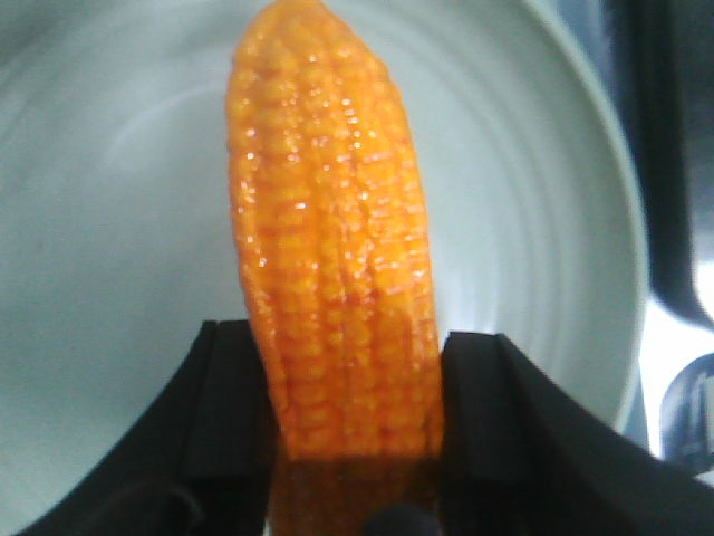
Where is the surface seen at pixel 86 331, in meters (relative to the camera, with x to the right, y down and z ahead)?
(-0.072, 0.023, 0.145)

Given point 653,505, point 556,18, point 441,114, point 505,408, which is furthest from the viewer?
point 441,114

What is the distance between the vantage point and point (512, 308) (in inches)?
6.30

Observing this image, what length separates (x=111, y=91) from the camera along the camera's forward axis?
14.2 centimetres

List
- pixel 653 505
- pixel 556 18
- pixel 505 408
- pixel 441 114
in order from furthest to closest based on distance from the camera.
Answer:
pixel 441 114 → pixel 556 18 → pixel 505 408 → pixel 653 505

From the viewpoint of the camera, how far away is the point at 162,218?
0.146 m

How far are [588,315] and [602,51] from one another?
70mm

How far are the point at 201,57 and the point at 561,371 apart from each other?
130 millimetres

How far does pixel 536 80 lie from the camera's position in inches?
5.65

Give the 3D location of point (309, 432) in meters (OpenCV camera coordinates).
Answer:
(-0.008, 0.032, 0.093)

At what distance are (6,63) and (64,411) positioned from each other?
8.9 centimetres

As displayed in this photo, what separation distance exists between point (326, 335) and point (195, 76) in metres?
0.089

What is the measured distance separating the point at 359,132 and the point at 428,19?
0.070 metres

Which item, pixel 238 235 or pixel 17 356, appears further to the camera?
pixel 17 356

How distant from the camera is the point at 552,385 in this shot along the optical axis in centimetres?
9.1

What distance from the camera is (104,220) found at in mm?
144

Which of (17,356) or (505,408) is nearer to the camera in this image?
(505,408)

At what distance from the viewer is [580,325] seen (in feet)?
0.497

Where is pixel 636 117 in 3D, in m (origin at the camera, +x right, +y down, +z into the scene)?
(0.071, -0.032, 0.140)

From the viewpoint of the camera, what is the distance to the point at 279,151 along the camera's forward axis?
9.3cm

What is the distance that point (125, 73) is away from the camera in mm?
142

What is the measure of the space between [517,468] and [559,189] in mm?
91
